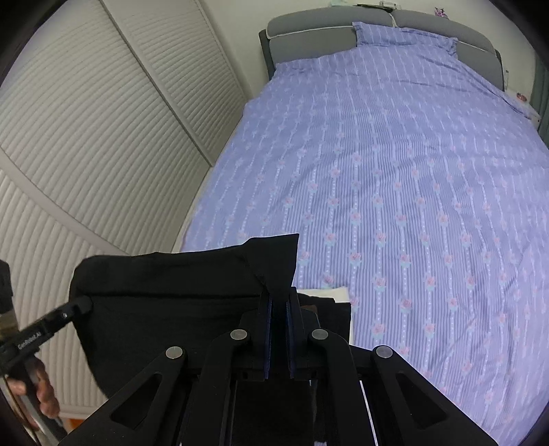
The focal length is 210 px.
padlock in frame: NO
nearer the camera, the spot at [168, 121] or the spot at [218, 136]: the spot at [168, 121]
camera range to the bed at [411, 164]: 16 inches
